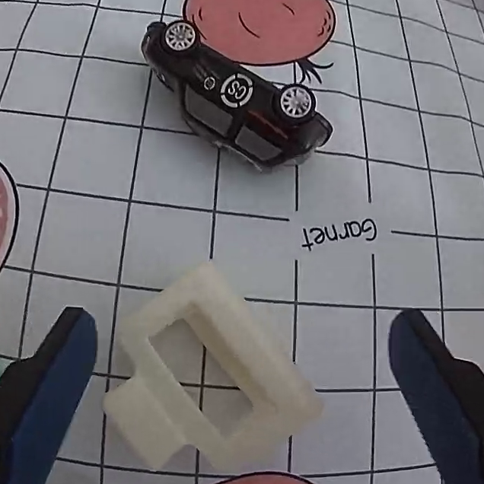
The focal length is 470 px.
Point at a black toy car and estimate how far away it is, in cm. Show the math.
Location: (251, 117)
Edges: (141, 49), (317, 146)
Size in pixels = sqrt((317 - 141)^2 + (146 - 49)^2) = 201 px
Real size: about 6.8 cm
Depth = focal length * real size / size in pixels = 470 * 6.8 / 201 = 15.9 cm
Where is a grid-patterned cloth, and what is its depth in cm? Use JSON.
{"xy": [2, 48], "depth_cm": 17.0}
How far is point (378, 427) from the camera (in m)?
0.139
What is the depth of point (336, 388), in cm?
14.2
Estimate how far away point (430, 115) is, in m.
0.195
